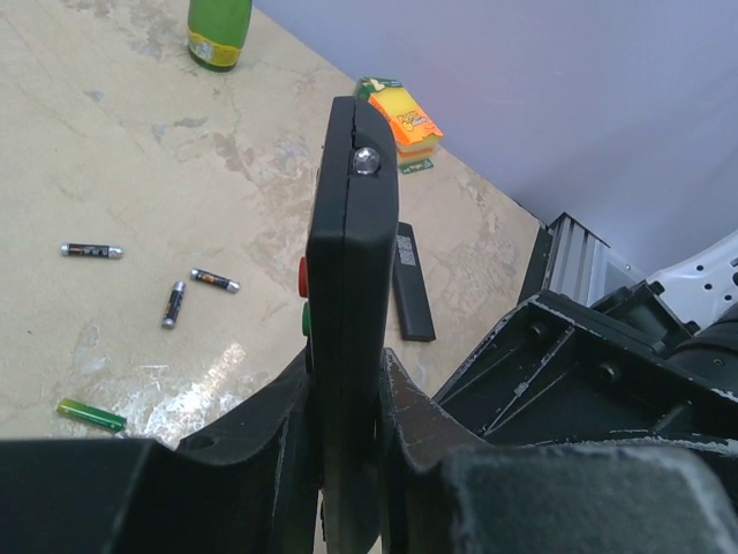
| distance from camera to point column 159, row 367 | 34.9 centimetres |
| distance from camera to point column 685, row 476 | 3.2 centimetres |
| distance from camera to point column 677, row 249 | 71.1 centimetres |
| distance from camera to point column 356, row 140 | 7.9 centimetres |
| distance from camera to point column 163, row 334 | 36.4 centimetres |
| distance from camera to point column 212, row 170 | 47.8 centimetres |
